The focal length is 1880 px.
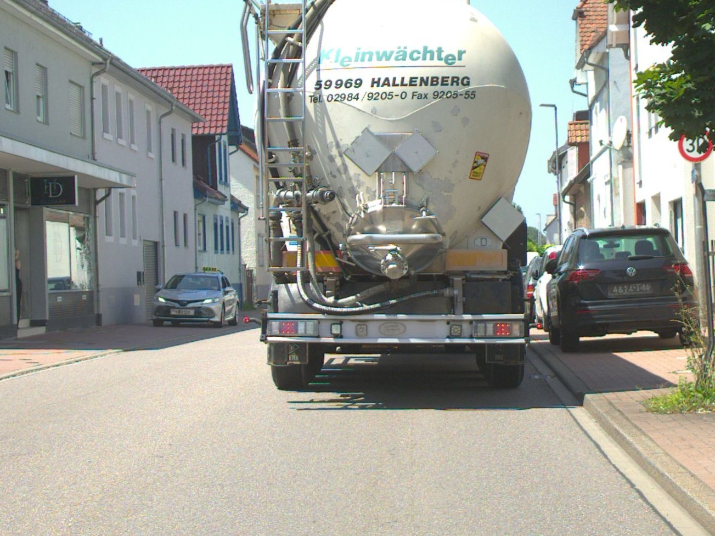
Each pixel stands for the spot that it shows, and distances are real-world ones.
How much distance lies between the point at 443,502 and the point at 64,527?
7.10ft

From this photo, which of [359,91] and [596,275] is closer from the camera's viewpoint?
[359,91]

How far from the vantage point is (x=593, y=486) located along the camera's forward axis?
1117 cm

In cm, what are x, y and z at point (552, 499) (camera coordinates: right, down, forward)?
(111, 131, 1074)

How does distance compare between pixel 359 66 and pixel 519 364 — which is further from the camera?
pixel 519 364

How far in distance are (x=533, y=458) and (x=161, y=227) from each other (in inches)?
1688

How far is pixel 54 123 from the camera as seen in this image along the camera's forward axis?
40.5m

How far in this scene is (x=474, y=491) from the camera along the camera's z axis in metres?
11.1

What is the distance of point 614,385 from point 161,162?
124ft

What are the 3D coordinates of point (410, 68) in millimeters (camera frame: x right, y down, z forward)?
(453, -1697, 16071)

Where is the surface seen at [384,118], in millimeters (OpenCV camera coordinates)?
(235, -1266, 16064)

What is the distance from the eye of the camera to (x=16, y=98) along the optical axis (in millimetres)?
37057

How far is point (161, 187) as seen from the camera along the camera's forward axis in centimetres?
5516

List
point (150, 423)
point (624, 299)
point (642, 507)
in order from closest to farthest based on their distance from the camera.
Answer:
point (642, 507) < point (150, 423) < point (624, 299)

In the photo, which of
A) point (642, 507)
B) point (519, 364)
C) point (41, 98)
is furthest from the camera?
point (41, 98)

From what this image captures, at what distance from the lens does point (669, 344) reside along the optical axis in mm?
25587

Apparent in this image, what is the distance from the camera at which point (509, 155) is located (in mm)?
16376

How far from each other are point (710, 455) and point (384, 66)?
17.7 feet

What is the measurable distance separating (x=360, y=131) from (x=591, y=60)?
4710 centimetres

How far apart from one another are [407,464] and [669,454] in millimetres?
1697

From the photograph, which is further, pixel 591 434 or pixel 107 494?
pixel 591 434

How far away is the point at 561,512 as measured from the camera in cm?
1016

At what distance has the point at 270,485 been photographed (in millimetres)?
11362
